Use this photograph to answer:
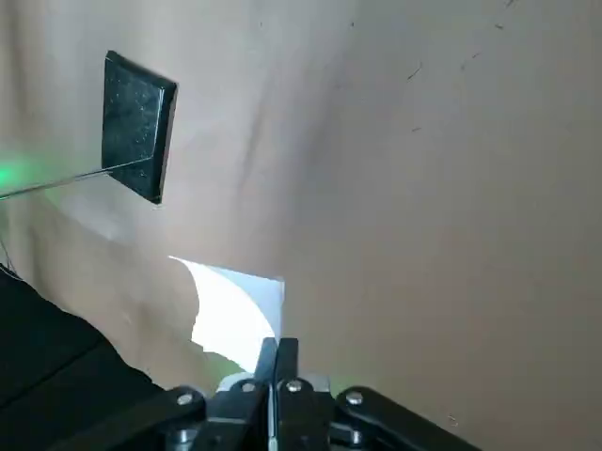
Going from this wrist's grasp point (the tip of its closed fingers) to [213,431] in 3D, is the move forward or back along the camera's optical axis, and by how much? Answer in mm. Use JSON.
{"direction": "back", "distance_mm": 75}

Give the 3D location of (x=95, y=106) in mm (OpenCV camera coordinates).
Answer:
(-352, -205, 614)

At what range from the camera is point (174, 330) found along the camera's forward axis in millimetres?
745

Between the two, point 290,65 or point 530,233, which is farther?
point 290,65

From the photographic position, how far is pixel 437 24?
35.8 cm

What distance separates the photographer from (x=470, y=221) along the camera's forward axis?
410 millimetres

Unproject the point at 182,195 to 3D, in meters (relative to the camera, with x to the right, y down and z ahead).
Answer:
(-0.198, -0.051, 0.599)

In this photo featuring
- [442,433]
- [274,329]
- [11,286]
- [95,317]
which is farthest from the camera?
[11,286]

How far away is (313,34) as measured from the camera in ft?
1.359

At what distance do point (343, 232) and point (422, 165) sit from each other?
0.443 ft

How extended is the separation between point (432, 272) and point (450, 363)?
137 mm

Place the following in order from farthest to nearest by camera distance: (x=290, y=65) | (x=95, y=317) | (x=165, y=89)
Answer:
(x=95, y=317), (x=165, y=89), (x=290, y=65)

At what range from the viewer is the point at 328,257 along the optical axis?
51.3 centimetres

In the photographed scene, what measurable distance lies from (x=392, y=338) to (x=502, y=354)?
0.451 ft

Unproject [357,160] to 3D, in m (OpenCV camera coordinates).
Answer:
(0.068, -0.082, 0.444)

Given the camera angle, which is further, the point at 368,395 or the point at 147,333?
the point at 147,333

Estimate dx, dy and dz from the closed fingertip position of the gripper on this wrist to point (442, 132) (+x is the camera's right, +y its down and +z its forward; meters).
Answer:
(0.159, -0.157, 0.235)

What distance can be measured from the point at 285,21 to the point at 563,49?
284mm

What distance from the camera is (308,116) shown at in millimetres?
453

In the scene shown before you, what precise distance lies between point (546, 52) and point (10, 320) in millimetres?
1196

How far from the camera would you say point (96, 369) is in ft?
2.883

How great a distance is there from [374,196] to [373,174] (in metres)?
0.028

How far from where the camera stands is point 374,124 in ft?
1.378

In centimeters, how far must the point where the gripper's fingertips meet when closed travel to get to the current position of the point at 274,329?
1.4

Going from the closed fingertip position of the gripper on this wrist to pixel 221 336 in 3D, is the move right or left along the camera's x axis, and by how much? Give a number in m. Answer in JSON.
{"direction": "left", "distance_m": 0.033}

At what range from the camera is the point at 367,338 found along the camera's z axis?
1.752 ft
